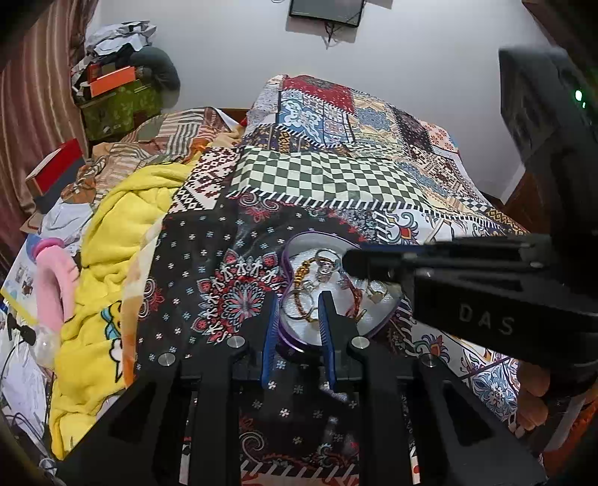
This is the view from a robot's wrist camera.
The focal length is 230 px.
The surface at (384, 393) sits 2.1in from the camera.
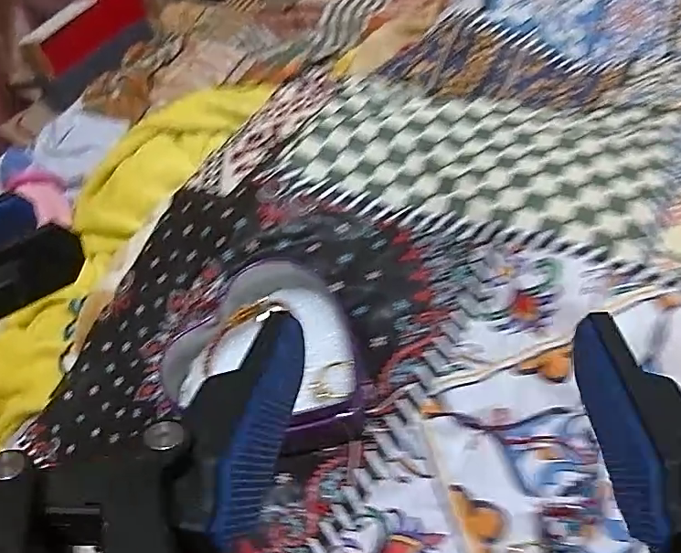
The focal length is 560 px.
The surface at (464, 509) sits 9.2in from the camera.
